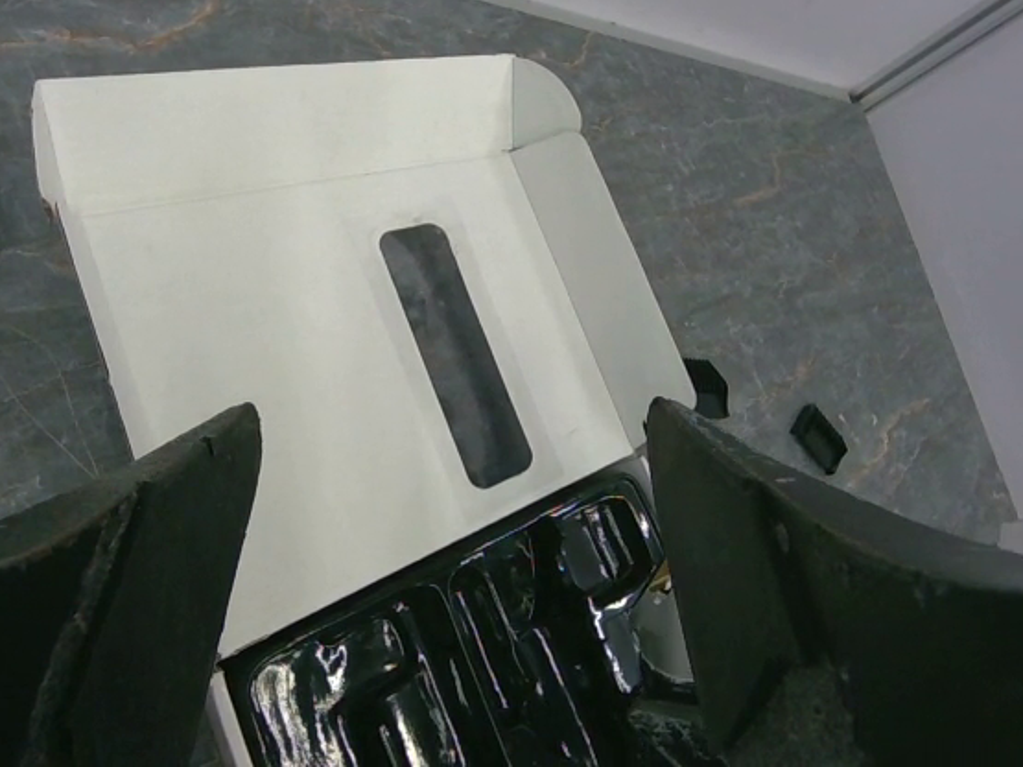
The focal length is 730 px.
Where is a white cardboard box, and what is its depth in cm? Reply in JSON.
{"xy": [225, 200], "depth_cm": 36.6}
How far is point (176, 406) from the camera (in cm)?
32.3
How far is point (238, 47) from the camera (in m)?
0.484
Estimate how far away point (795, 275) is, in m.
0.685
